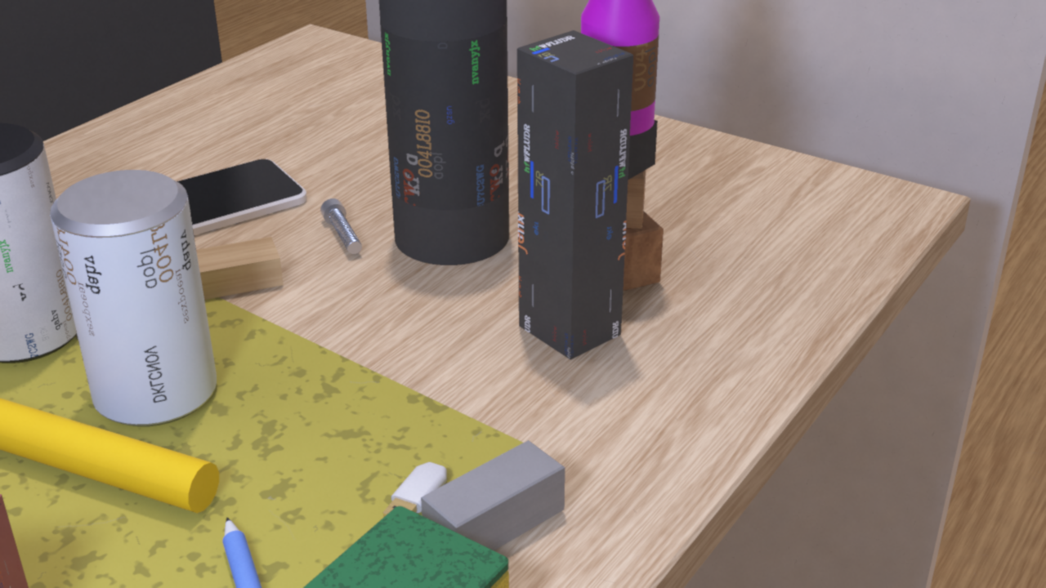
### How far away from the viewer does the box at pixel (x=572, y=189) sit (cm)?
67.4

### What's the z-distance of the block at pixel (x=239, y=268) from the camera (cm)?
78.3

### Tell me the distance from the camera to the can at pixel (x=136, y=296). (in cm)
63.4

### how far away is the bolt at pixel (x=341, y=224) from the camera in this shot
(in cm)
84.2

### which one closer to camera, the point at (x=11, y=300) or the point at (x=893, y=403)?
point at (x=11, y=300)

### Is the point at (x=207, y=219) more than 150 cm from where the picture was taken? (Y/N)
N

